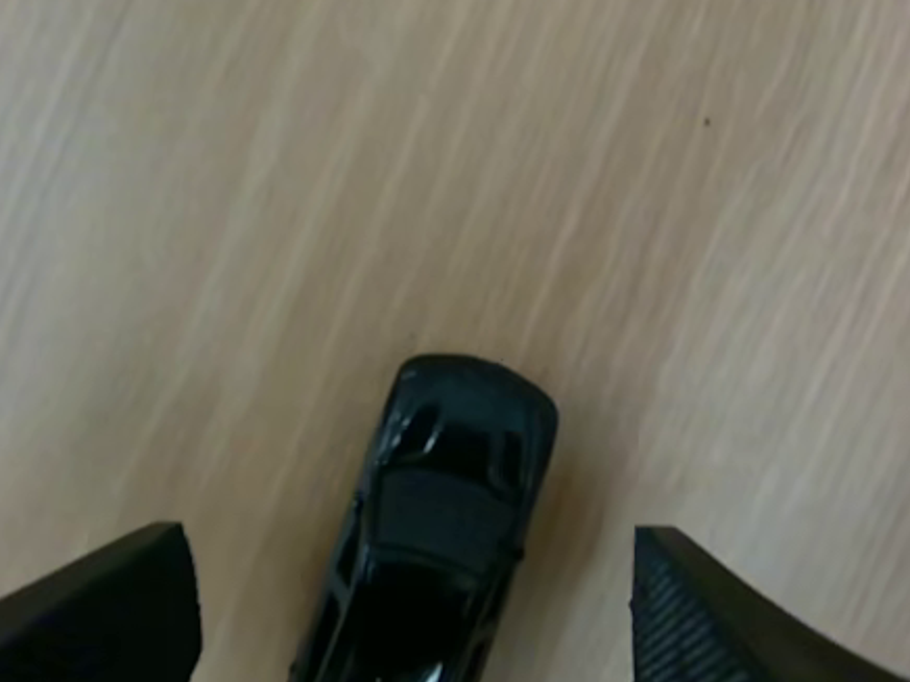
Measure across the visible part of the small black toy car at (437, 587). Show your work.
Actual size ≈ 2.7 cm
Edge pixels: (336, 553), (502, 609)
Size in pixels = √((502 - 336)² + (609 - 553)²) = 175 px
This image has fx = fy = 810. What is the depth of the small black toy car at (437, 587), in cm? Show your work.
Distance = focal length × actual size / size in pixels = 810 × 2.7 / 175 = 12.5 cm
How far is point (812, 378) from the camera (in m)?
0.145
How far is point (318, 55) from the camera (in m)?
0.139
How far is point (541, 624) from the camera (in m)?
0.142
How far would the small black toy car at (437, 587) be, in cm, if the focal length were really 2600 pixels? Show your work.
Distance = focal length × actual size / size in pixels = 2600 × 2.7 / 175 = 40.1 cm
